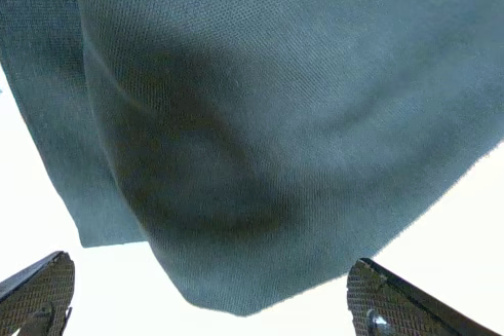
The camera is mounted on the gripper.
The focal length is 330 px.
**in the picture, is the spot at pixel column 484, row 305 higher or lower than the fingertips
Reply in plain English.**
The spot at pixel column 484, row 305 is lower in the picture.

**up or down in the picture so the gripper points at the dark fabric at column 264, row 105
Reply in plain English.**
Up from the camera's view.

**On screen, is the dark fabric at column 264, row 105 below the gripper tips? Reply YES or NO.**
NO.

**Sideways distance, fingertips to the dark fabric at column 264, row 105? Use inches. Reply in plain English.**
Something like 0.8 inches right.

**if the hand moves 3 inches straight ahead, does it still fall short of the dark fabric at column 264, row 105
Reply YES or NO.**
NO

